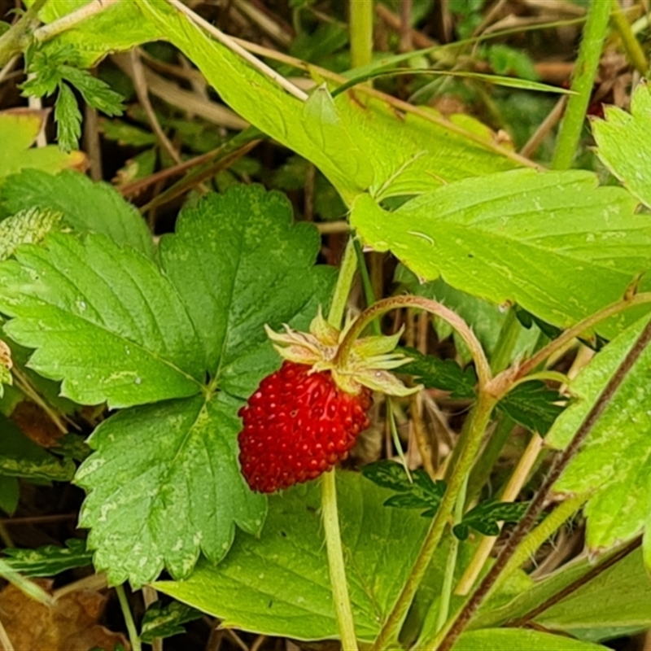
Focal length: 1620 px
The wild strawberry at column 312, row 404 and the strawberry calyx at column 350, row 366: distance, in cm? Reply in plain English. The 3D distance between the wild strawberry at column 312, row 404 and the strawberry calyx at column 350, row 366 comes to 0.5 cm.
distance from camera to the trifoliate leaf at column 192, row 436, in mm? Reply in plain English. The trifoliate leaf at column 192, row 436 has a depth from the camera of 157 mm.
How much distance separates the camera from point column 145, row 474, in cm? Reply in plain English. Looking through the camera, point column 145, row 474 is about 15.3 cm away.
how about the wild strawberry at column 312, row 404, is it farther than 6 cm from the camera Yes
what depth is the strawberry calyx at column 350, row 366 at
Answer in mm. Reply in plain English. The distance from the camera to the strawberry calyx at column 350, row 366 is 141 mm.
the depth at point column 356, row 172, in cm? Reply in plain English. The camera is separated from point column 356, row 172 by 14.7 cm.
